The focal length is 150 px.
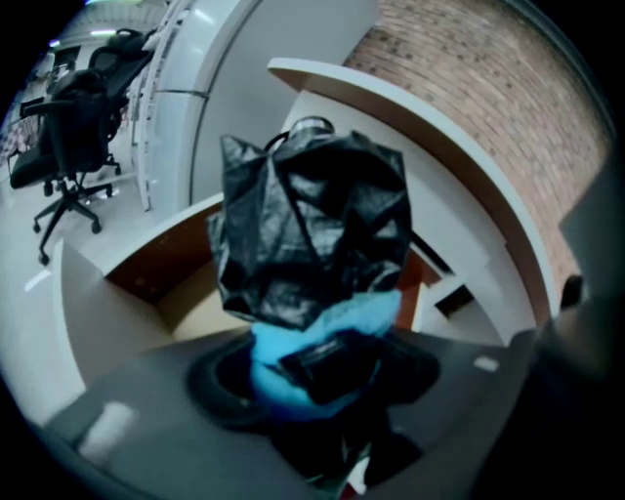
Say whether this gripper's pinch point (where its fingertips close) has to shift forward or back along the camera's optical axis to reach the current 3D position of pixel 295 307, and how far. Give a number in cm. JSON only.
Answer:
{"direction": "back", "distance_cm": 3.7}

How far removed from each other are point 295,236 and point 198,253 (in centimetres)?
17.9

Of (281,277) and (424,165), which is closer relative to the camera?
(281,277)

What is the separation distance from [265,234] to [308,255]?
0.071 ft

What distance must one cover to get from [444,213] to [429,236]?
31 mm

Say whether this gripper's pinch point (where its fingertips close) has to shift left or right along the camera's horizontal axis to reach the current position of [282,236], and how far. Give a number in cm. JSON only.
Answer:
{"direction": "left", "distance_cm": 2.2}

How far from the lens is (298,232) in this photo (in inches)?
2.51

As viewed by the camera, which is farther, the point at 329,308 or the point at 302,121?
the point at 302,121

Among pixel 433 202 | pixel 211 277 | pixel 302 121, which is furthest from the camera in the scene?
pixel 211 277

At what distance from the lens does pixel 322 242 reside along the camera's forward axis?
0.068m

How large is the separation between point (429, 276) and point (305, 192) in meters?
0.204

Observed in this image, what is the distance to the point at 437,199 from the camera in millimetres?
125

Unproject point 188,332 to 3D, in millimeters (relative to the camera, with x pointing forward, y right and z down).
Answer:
(141, -162, 108)

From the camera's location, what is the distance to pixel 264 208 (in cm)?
6.4

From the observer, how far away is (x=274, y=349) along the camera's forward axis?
0.246 feet

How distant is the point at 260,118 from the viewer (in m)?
0.379

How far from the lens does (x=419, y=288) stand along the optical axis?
0.179 metres

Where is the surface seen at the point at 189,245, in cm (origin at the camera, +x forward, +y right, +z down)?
(14.7, -15.0, -0.5)

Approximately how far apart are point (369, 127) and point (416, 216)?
0.111 m

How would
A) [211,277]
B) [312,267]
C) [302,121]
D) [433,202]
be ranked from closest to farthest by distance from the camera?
[312,267]
[302,121]
[433,202]
[211,277]

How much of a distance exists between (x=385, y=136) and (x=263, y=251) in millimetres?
167

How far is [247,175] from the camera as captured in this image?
6.7cm

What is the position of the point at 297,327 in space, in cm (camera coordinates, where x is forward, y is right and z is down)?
(7.5, -0.9, 4.3)

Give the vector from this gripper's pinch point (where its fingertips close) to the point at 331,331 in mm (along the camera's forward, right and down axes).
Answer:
(-38, 1, -10)

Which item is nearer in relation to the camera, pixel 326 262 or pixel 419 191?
pixel 326 262

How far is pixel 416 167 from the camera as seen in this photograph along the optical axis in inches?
4.85

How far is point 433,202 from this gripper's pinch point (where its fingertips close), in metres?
0.159
